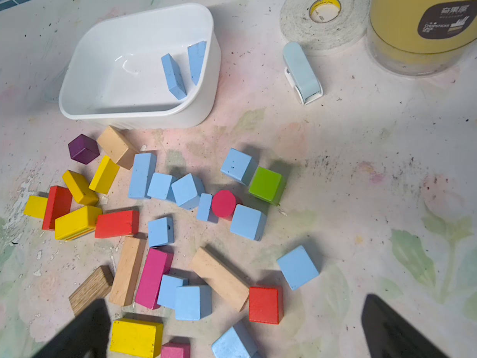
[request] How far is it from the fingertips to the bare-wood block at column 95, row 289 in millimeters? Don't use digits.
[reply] Three hundred eighteen millimetres.
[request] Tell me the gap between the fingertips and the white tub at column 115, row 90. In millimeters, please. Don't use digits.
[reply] Four hundred fifty millimetres.
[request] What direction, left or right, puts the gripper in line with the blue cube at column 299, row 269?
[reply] Right.
